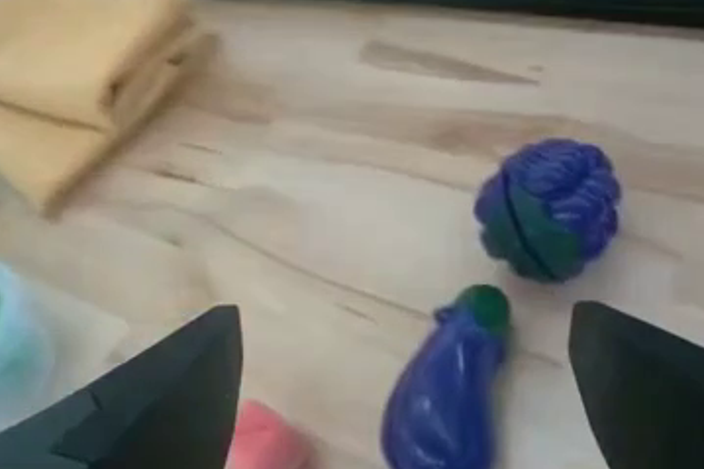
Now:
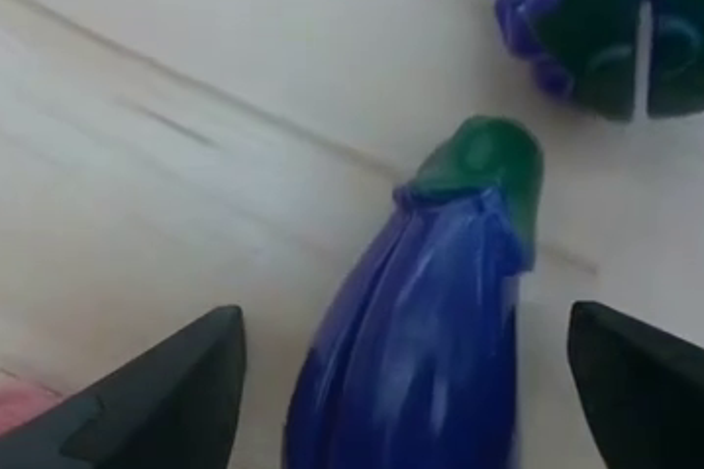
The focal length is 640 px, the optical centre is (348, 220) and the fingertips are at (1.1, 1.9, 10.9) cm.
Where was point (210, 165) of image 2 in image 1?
[367, 327]
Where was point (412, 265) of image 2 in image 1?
[432, 349]
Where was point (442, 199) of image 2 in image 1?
[449, 318]
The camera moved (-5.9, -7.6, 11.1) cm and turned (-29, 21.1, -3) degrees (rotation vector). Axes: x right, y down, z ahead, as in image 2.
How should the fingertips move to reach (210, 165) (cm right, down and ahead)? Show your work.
Match in image 1: (367, 327)
Lens distortion: small
Corrected for the turn = (367, 327) rotated by (29, -21.1, 3) degrees = (115, -21)
Shift in y = -21 - 165 = -186 px
Pixels from centre = -21 - 220 = -241 px
Depth = (focal length × move down - pixels from centre × move ahead) / shift = (640 × (-7.6) - (-241) × 11.1) / (-186) = (-4864 - (-2675.1)) / (-186) = -2188.9 / (-186) = 11.8 cm
Right of the camera = (x - centre x) × depth / focal length = (210 - 348) × 11.8 / 640 = -2.5 cm
Down from the camera = (y - centre y) × depth / focal length = (165 - 220) × 11.8 / 640 = -1.0 cm
From the fingertips = (right, down, depth) - fingertips = (-2.5, -1.0, 11.8) - (1.1, 1.9, 10.9) = (-3.6, -2.9, 0.9) cm
Between the fingers? no
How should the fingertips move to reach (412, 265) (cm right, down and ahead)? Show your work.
Match in image 1: (432, 349)
Lens distortion: small
Corrected for the turn = (432, 349) rotated by (29, -21.1, 3) degrees = (188, 10)
Shift in y = 10 - 265 = -255 px
Pixels from centre = 10 - 220 = -210 px
Depth = (focal length × move down - pixels from centre × move ahead) / shift = (640 × (-7.6) - (-210) × 11.1) / (-255) = (-4864 - (-2331)) / (-255) = -2533 / (-255) = 9.9 cm
Right of the camera = (x - centre x) × depth / focal length = (412 - 348) × 9.9 / 640 = 1.0 cm
Down from the camera = (y - centre y) × depth / focal length = (265 - 220) × 9.9 / 640 = 0.7 cm
From the fingertips = (right, down, depth) - fingertips = (1.0, 0.7, 9.9) - (1.1, 1.9, 10.9) = (-0.1, -1.2, -1.0) cm
Between the fingers? maybe
